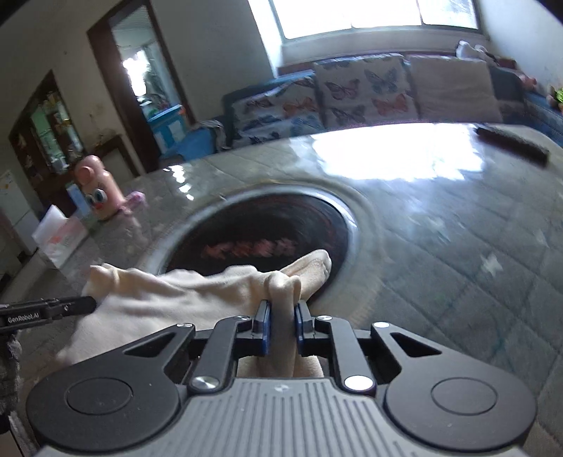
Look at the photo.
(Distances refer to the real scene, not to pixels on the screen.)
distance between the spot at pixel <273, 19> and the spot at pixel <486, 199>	265.8 centimetres
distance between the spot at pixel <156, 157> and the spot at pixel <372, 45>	256.5 centimetres
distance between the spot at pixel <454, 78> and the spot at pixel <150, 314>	191.8 centimetres
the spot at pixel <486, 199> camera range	23.9 centimetres
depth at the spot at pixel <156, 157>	263.0 centimetres
